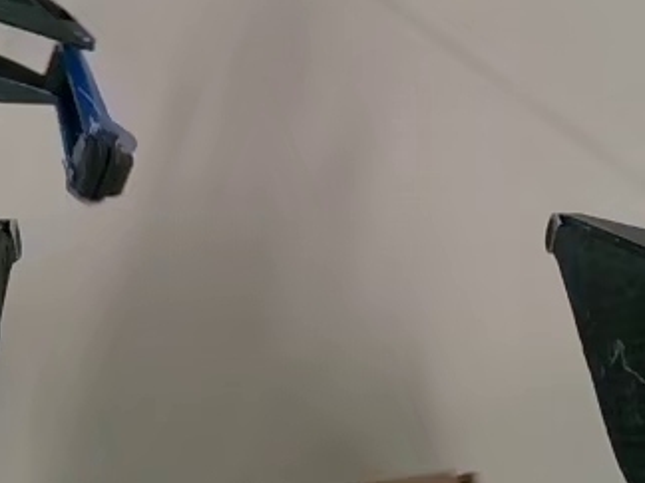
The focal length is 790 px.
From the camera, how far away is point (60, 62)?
8.49 inches

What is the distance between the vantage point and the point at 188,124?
1.240 feet

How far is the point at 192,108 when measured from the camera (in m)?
0.385

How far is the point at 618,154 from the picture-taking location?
348 millimetres

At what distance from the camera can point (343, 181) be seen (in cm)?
35.1

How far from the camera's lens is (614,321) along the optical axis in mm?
91

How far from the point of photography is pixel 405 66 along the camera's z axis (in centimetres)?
38.9

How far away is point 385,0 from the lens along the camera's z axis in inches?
16.52

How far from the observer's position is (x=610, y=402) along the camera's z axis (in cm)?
9.3
